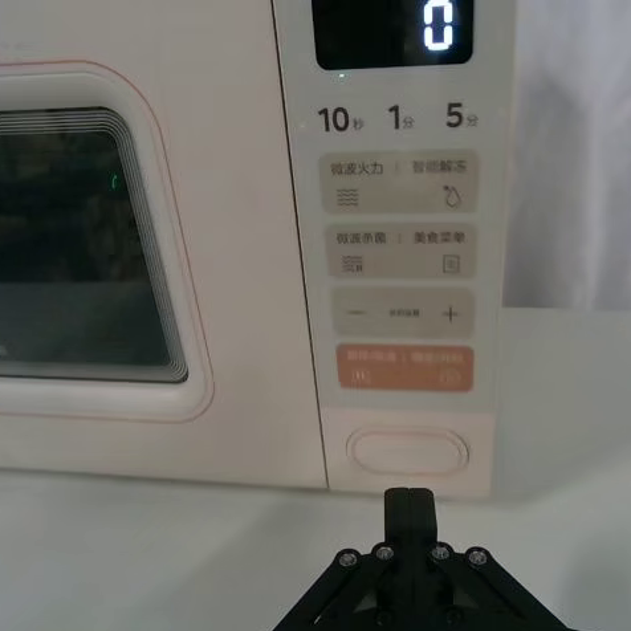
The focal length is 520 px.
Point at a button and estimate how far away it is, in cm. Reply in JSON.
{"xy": [408, 451], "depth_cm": 24.7}
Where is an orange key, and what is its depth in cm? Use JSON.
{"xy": [406, 369], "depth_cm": 22.7}
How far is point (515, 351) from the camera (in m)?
0.408
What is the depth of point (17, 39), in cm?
18.6
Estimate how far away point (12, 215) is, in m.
0.225
